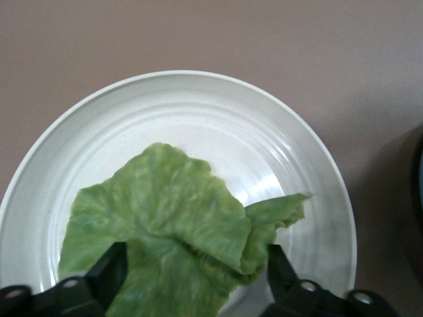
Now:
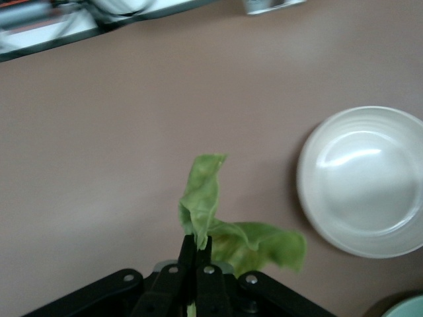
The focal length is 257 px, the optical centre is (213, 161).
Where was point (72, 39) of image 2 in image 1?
out of view
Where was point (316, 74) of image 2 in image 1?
[96, 44]
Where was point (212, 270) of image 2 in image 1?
on the gripper
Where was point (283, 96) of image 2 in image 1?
[34, 87]
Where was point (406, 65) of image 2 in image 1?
[242, 14]
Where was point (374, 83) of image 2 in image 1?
[198, 43]
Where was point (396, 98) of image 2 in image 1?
[238, 59]
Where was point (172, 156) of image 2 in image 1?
out of view
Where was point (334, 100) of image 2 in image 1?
[131, 77]
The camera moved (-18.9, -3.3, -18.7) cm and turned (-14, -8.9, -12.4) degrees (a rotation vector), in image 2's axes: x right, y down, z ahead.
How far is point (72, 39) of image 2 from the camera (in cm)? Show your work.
Same point in image 1: out of view, so can't triangulate
Estimated depth ≈ 40.2 cm
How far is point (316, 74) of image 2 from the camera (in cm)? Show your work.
Same point in image 1: (96, 44)
Lens distortion: small
Without the rotation = (96, 44) rotated by (14, 8.9, 12.4) degrees = (163, -56)
Disparity in x = 163 - 316 = -153 px
Pixels from centre = 163 - 213 = -50 px
Depth = (focal length · move right - pixels from centre · move ahead) / disparity = (257 · (-18.9) - (-50) · (-18.7)) / (-153) = (-4857.3 - 935) / (-153) = -5792.3 / (-153) = 37.9 cm
